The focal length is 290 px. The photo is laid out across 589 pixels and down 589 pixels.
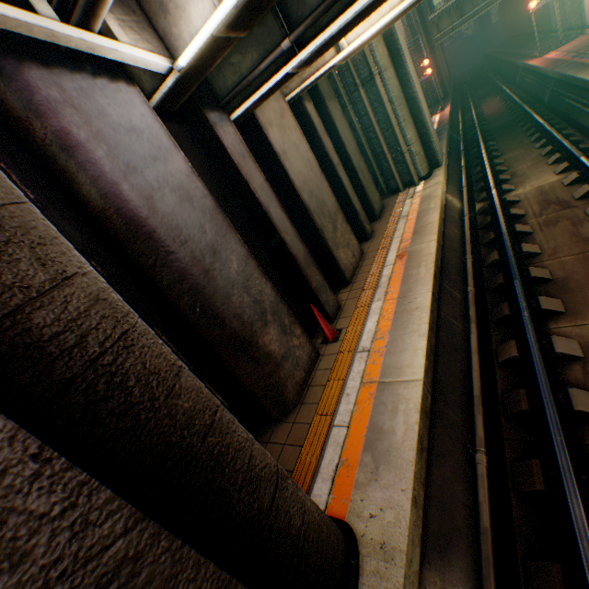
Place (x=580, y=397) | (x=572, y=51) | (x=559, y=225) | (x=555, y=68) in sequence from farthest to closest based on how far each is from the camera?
(x=572, y=51) > (x=555, y=68) > (x=559, y=225) > (x=580, y=397)

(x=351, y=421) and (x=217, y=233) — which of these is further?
(x=217, y=233)

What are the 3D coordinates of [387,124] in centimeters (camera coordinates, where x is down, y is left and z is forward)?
(-581, -319, 1007)

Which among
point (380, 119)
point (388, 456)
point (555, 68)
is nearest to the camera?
point (388, 456)

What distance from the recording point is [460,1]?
23.8 m

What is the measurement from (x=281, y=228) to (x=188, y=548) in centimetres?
476

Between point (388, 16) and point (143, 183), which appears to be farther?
point (388, 16)

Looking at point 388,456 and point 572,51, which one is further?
point 572,51

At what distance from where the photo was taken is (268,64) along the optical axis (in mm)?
4207

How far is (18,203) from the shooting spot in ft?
4.68

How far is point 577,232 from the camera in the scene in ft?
20.7

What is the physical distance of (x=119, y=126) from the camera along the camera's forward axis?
3.41 m

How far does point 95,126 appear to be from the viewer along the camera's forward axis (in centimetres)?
320

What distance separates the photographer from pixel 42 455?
0.97 meters

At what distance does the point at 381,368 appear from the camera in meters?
4.45

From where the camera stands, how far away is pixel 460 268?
7.06 m

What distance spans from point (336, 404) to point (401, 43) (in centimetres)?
1155

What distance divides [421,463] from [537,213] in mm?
7588

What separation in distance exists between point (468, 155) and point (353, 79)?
8.02 metres

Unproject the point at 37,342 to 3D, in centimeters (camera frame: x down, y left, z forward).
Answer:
(22, 115, 131)

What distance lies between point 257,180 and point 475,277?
566 cm

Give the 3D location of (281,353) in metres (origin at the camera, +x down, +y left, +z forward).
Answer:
(0.95, 0.21, 4.70)

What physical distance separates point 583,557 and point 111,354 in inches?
164
